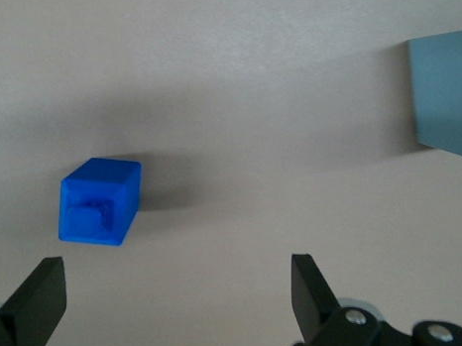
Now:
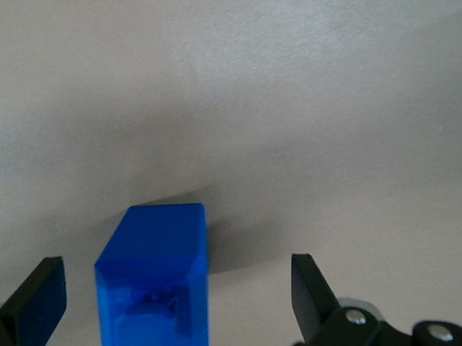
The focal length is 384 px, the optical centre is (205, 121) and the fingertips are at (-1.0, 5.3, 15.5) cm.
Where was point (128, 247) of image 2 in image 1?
[83, 177]
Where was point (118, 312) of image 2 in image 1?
[70, 206]
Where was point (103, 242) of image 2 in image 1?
[70, 172]
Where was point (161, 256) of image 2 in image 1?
[102, 183]
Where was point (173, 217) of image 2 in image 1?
[118, 167]
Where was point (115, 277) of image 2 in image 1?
[72, 189]
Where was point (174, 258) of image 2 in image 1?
[110, 184]
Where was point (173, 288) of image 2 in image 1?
[105, 200]
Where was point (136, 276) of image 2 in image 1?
[84, 190]
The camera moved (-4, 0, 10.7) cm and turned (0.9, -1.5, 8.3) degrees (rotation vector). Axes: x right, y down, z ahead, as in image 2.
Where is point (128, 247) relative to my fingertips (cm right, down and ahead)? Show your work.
In image 1: (83, 177)
Lens distortion: small
Without the rotation = (83, 177) rotated by (-0.9, 1.5, -8.3) degrees = (103, 199)
Shift in y = 199 - 247 = -48 px
Pixels from centre = 199 - 121 = 78 px
Depth = (focal length * move down - pixels from centre * move ahead) / shift = (384 * 0 - 78 * 10.7) / (-48) = (0 - 834.6) / (-48) = -834.6 / (-48) = 17.4 cm
Right of the camera = (x - centre x) * depth / focal length = (128 - 205) * 17.4 / 384 = -3.5 cm
Down from the camera = (y - centre y) * depth / focal length = (247 - 121) * 17.4 / 384 = 5.7 cm
Offset = (right, down, depth) - fingertips = (-3.5, 5.7, 17.4) - (-1.0, 5.3, 15.5) = (-2.5, 0.4, 1.9) cm
Between the fingers? no
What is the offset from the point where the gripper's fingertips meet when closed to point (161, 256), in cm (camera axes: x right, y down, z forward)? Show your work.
In image 1: (102, 183)
Lens distortion: small
Without the rotation = (102, 183) rotated by (-0.9, 1.5, -8.3) degrees = (123, 202)
Shift in y = 202 - 256 = -54 px
Pixels from centre = 202 - 121 = 81 px
Depth = (focal length * move down - pixels from centre * move ahead) / shift = (384 * 0 - 81 * 10.7) / (-54) = (0 - 866.7) / (-54) = -866.7 / (-54) = 16.1 cm
Right of the camera = (x - centre x) * depth / focal length = (161 - 205) * 16.1 / 384 = -1.8 cm
Down from the camera = (y - centre y) * depth / focal length = (256 - 121) * 16.1 / 384 = 5.7 cm
Offset = (right, down, depth) - fingertips = (-1.8, 5.7, 16.1) - (-1.0, 5.3, 15.5) = (-0.8, 0.4, 0.6) cm
Between the fingers? maybe
